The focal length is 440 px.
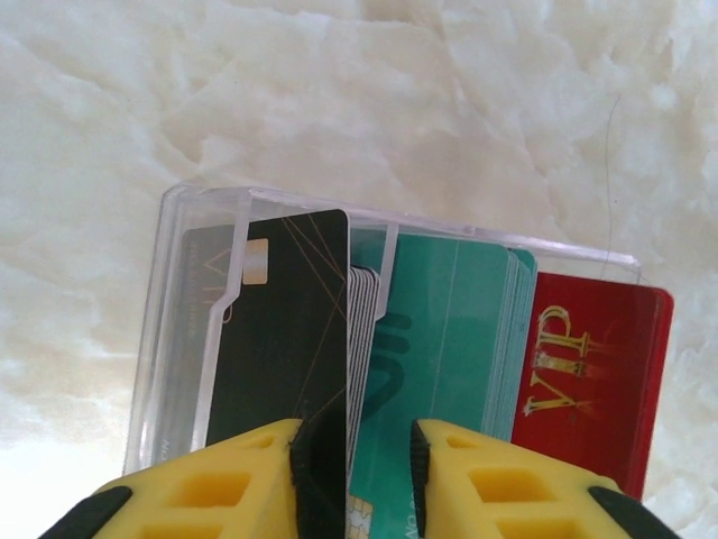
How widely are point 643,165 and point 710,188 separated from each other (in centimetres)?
5.0

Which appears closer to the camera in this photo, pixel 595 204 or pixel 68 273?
pixel 68 273

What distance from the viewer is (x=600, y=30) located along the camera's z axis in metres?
0.186

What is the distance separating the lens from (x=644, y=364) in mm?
96

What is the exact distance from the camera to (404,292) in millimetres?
99

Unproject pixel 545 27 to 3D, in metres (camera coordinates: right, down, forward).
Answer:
(0.075, -0.099, 0.176)

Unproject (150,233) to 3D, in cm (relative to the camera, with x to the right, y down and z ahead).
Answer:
(-6.1, -1.2, 12.9)

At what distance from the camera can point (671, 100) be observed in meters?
0.205

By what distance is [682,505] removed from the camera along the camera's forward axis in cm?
23.0

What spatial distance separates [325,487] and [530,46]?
0.575ft

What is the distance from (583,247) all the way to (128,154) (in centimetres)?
17.8

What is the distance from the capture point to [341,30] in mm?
145

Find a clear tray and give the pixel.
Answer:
[169, 281]

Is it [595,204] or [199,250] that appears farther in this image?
[595,204]

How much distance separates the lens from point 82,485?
127 millimetres

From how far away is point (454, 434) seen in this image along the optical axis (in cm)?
8.1

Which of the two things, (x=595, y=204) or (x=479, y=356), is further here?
(x=595, y=204)

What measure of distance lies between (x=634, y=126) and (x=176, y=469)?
0.223m
